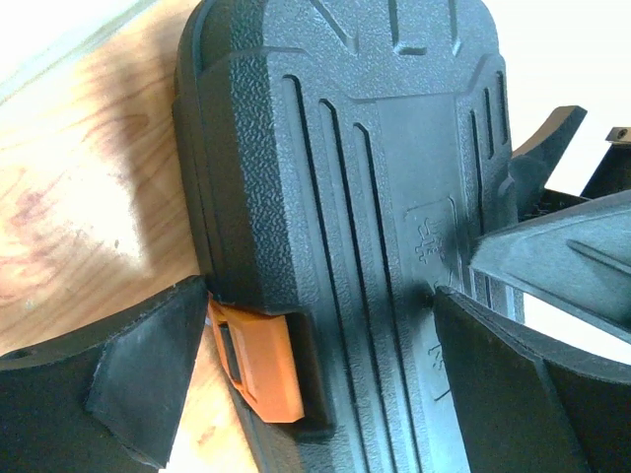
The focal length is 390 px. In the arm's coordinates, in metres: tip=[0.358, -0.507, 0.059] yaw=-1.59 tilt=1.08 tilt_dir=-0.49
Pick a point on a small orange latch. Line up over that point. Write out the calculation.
Small orange latch: at (259, 365)
Going straight down, the gripper lands at: (319, 287)
Offset right in the picture: about -0.033 m
Offset up in the picture: about -0.022 m
Picture right, in the arm's axes = (cos(yaw), sin(yaw)) = (cos(-1.59), sin(-1.59)) = (-0.019, -1.000)
Picture up, in the arm's axes = (-sin(yaw), cos(yaw)) = (1.000, -0.019)
Move = offset right * picture right + offset up * picture up = -0.033 * (-0.019, -1.000) + (-0.022) * (1.000, -0.019) = (-0.021, 0.033) m
New position = tip + move = (0.358, -0.507) + (-0.021, 0.033) = (0.337, -0.474) m
Length of the move = sqrt((-0.021)^2 + 0.033^2) = 0.039 m
Lined up to begin with (within 0.02 m)? 0.039 >= 0.02, so no
